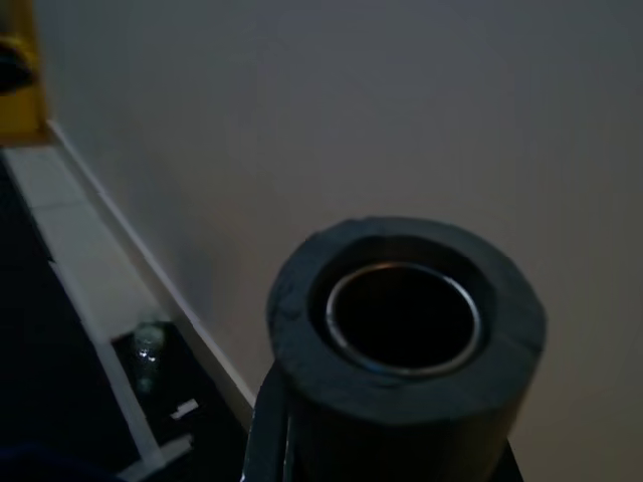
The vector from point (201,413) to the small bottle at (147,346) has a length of 18.0 centimeters.
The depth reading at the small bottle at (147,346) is 85.5 centimeters.
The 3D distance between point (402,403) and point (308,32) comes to 48.0 centimeters.
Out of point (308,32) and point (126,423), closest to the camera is point (308,32).
